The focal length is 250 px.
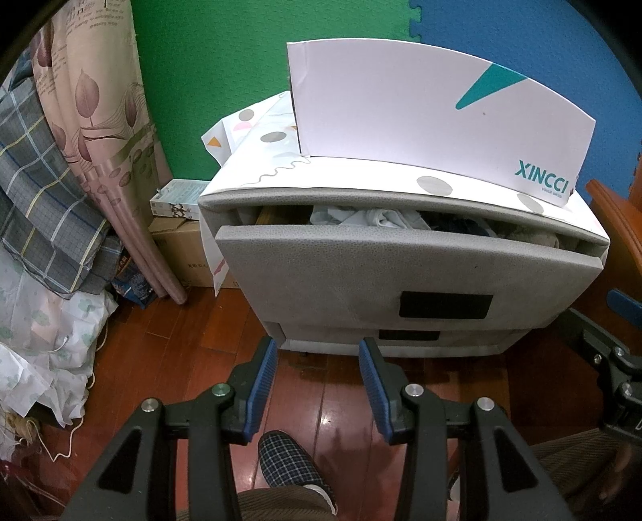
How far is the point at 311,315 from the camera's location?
0.908 feet

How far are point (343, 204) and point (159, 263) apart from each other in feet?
1.672

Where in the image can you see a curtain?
(100, 140)

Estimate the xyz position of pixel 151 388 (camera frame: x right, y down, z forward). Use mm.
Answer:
(-444, 304, 501)

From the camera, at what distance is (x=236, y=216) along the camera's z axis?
0.234 m

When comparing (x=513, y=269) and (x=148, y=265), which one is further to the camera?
(x=148, y=265)

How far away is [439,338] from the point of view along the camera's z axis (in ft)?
1.191

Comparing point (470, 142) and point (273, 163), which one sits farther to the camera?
point (273, 163)

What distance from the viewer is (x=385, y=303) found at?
23.9 cm

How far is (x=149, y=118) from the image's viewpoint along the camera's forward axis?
40.2cm

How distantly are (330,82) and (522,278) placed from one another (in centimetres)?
25.0

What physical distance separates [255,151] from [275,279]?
0.454 feet

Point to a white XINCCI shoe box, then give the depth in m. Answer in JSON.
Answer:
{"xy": [421, 108], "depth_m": 0.150}

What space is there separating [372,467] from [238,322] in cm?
47.8

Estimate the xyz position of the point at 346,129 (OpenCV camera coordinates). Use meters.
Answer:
(0.025, -0.125, 0.184)

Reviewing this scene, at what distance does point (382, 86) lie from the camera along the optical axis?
14.5 centimetres

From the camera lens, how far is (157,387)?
0.504m

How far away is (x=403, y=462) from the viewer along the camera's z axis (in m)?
0.380

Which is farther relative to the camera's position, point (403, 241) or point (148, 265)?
point (148, 265)
